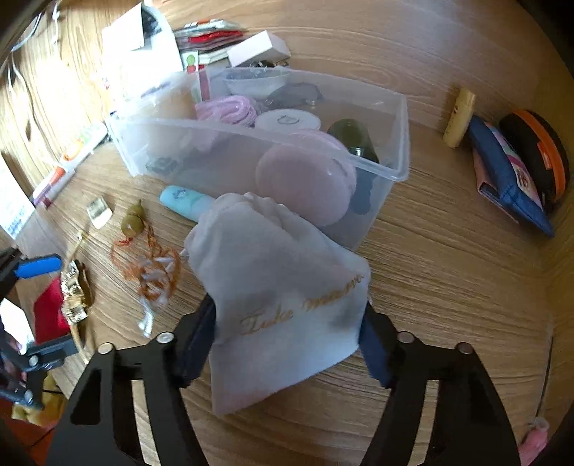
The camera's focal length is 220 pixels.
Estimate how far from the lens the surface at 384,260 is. 5.6 in
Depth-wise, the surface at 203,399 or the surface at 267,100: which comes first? the surface at 203,399
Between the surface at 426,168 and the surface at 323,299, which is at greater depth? the surface at 426,168
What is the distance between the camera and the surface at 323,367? 3.7 in
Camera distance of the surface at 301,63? 11.0 in
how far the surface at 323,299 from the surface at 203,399 3.4 in
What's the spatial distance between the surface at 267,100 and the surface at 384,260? 9.0 in
